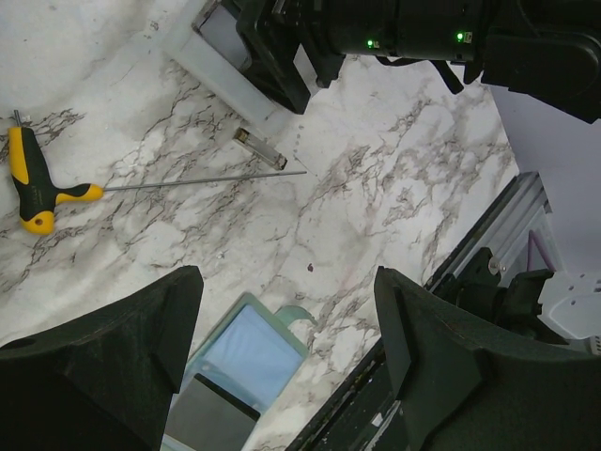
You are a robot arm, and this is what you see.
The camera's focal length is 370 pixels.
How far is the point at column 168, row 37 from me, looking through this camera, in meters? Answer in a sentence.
The depth of the point at column 168, row 37 is 0.324 meters.
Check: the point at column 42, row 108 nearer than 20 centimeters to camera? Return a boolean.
false
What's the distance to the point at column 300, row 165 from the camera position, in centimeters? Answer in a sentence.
The distance from the camera to the point at column 300, row 165 is 40.5 centimeters.
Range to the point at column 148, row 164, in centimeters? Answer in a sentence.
The range from the camera to the point at column 148, row 164 is 32.0 centimeters.
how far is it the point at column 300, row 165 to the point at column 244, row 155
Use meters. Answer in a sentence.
The Euclidean distance from the point at column 300, row 165 to the point at column 244, row 155 measures 0.067 meters.
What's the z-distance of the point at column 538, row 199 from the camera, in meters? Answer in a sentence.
Seen from the camera, the point at column 538, row 199 lies at a depth of 0.686 meters.
